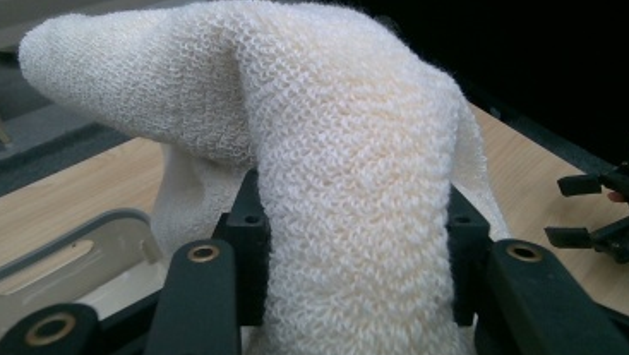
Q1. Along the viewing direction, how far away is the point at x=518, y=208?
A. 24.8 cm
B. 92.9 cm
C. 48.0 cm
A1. C.

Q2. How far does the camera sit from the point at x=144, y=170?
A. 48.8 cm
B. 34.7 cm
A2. A.

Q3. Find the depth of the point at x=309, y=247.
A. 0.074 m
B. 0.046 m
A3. A.

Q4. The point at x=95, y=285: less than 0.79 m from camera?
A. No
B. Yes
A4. B.

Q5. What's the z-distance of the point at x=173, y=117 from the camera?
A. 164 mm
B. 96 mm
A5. B.

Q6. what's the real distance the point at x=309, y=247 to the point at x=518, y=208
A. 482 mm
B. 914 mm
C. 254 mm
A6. A.

